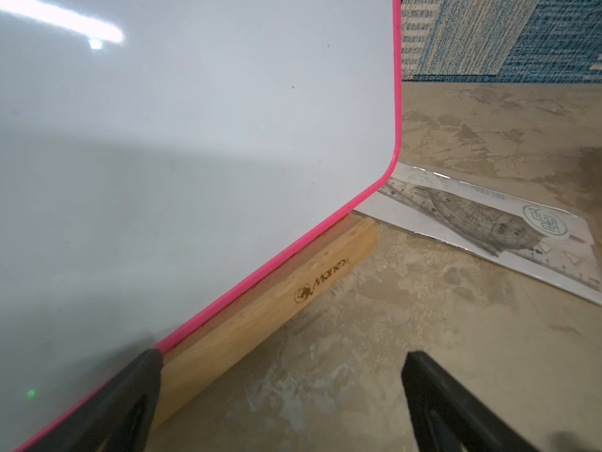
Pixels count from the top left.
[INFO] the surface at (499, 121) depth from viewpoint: 30.9 cm
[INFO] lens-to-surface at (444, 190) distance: 23.1 cm
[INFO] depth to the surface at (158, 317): 10.1 cm
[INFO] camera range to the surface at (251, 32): 9.3 cm
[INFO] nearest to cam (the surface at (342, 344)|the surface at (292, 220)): the surface at (292, 220)
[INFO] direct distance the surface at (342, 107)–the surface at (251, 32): 5.6 cm
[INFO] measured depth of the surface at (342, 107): 13.0 cm
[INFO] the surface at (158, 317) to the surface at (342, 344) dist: 10.8 cm
